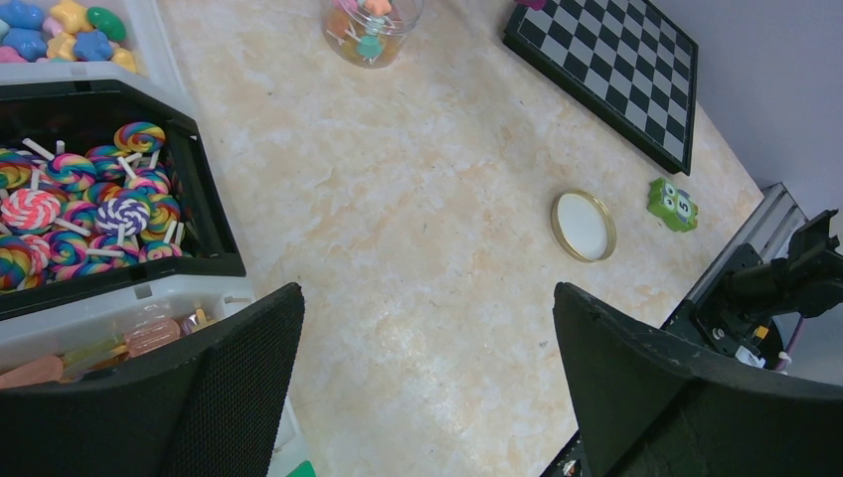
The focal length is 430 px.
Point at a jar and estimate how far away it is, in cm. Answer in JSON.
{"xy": [367, 25], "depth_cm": 39.1}
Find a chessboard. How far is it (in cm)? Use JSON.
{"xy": [609, 50], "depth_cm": 59.7}
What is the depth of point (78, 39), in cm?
29.3
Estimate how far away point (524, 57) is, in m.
0.536
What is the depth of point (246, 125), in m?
0.351
